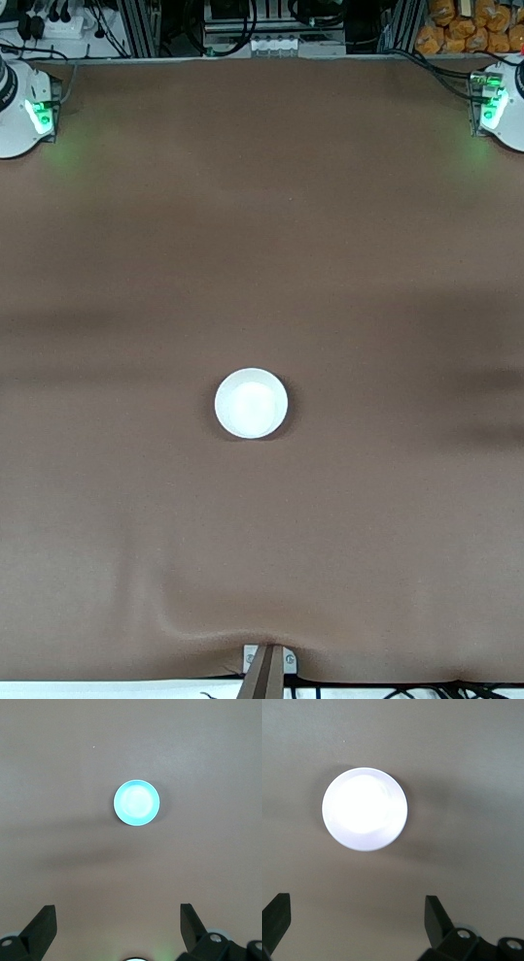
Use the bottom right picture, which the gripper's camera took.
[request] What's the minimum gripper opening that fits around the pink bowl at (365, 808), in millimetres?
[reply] 126 millimetres, roughly.
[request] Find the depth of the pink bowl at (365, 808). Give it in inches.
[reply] 13.6 inches or so.
